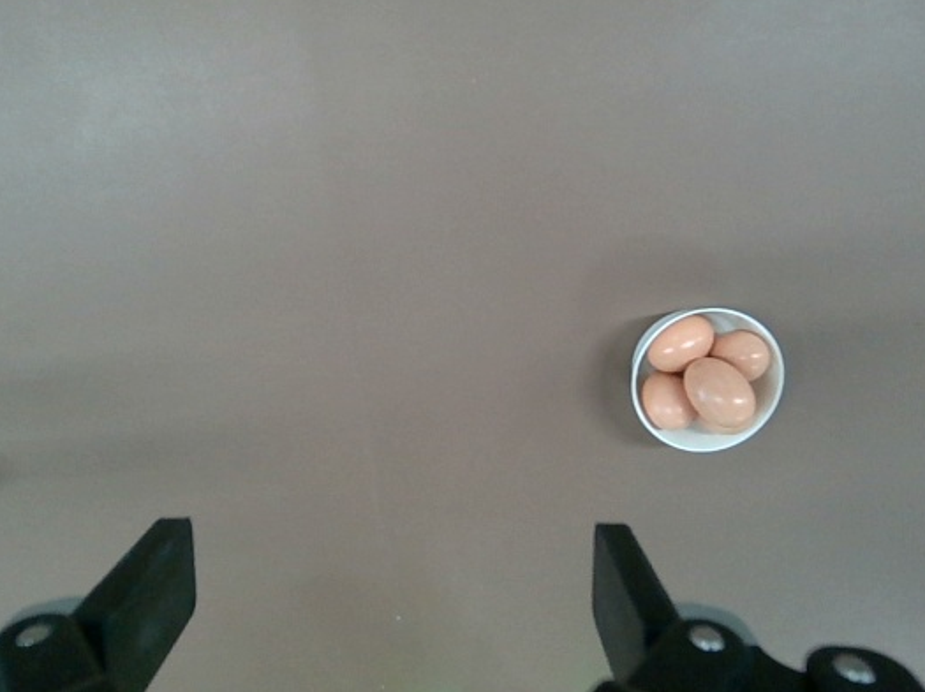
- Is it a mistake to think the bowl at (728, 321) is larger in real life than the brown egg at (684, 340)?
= no
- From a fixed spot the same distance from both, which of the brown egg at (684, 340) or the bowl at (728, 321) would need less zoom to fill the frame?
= the bowl
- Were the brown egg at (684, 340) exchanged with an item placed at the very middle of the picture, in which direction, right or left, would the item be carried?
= right
